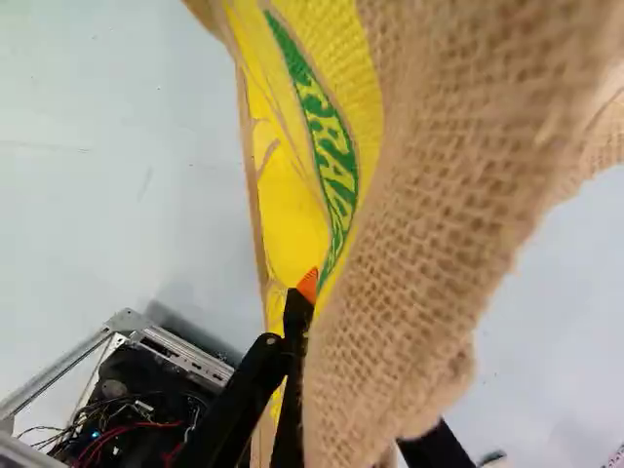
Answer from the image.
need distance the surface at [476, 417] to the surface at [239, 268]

Best guess: 766 mm.

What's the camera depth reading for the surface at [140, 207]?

Depth: 472 mm.

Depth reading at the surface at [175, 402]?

439 mm.

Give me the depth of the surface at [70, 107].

That's 421 mm.

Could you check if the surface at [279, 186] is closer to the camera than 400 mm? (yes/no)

Yes.

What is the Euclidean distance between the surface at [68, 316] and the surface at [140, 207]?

~343 mm

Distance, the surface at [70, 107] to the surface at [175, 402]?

Roughly 594 mm in a straight line.

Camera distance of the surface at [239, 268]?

About 508 mm from the camera.

